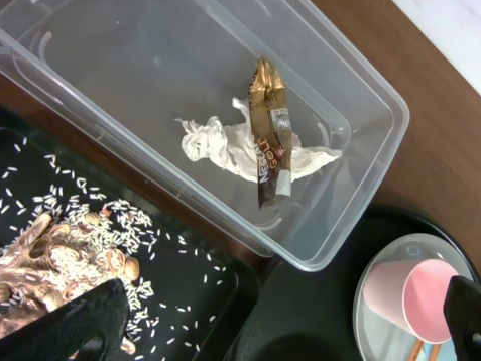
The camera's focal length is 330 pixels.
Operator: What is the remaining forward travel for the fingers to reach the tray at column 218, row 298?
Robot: approximately 6.4 inches
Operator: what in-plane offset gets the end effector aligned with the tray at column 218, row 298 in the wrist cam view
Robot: left 2.7 inches / down 6.7 inches
